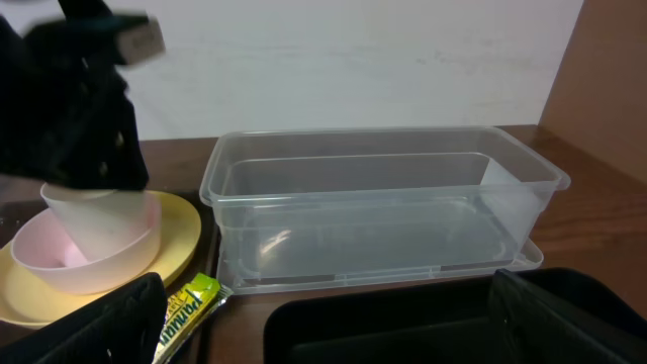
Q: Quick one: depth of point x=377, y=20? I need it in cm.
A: About 53.5 cm
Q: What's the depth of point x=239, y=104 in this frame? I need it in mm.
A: About 576 mm
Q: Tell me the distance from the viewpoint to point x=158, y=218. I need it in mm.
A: About 324 mm
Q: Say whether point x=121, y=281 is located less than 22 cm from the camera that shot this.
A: No
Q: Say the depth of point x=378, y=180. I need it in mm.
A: About 394 mm
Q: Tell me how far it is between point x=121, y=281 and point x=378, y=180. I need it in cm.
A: About 28.5 cm
